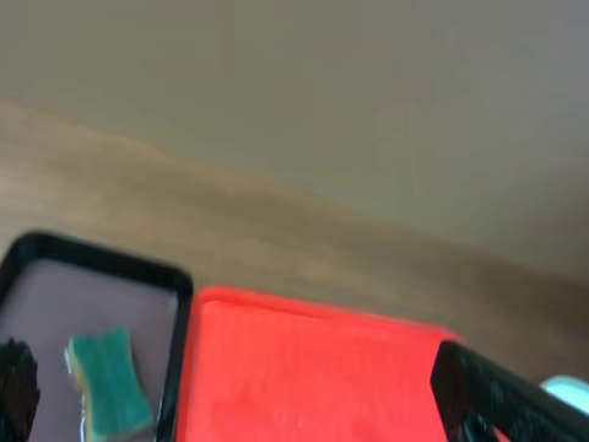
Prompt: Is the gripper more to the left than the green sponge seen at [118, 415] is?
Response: no

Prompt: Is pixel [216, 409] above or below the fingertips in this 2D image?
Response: below

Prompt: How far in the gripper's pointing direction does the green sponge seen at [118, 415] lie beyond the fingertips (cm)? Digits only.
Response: 14.7

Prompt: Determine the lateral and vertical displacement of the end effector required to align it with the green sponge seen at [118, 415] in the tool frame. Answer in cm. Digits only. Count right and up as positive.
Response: [-9.5, -20.8]

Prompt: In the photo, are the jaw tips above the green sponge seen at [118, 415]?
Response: yes

